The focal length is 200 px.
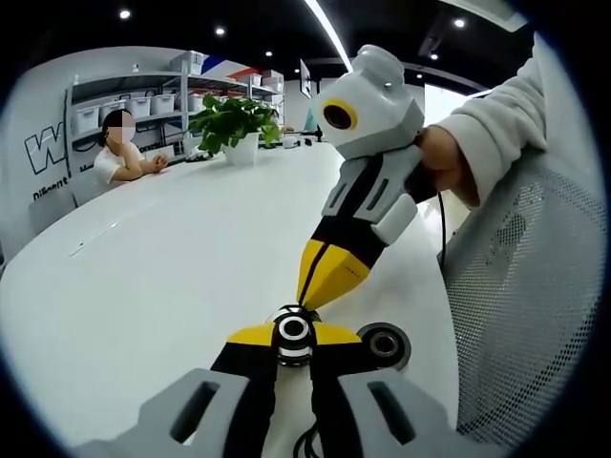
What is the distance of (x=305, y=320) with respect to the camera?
130 millimetres

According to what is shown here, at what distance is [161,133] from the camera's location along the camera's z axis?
6.742ft

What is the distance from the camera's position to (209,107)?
2.046ft

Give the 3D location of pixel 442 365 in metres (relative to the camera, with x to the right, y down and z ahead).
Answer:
(0.106, 0.101, 0.098)

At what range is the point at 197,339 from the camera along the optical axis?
0.420 ft

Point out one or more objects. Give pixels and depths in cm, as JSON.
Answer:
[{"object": "metal wheel", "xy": [293, 329], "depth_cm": 12.8}]

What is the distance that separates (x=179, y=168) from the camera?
0.857 m

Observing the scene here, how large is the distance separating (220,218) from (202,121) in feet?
1.732

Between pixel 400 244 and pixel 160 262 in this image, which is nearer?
pixel 160 262

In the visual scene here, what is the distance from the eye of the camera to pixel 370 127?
0.389 feet

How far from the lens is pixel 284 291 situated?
180 millimetres

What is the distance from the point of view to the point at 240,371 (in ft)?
0.198

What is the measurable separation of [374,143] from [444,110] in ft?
19.820

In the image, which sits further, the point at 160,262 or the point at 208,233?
the point at 208,233

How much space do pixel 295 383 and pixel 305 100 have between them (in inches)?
233.55

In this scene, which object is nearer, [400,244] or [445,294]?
[445,294]

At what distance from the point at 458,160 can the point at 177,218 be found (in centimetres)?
42.5

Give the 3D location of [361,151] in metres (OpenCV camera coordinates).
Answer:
(0.048, -0.066, 0.148)
